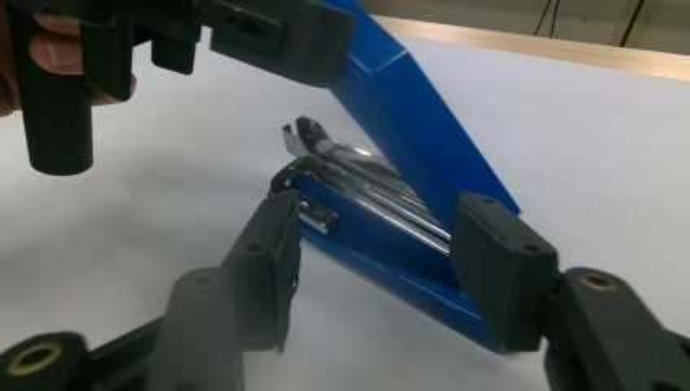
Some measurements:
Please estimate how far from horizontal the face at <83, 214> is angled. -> 0 degrees
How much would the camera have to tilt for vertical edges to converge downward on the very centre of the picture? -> 47 degrees
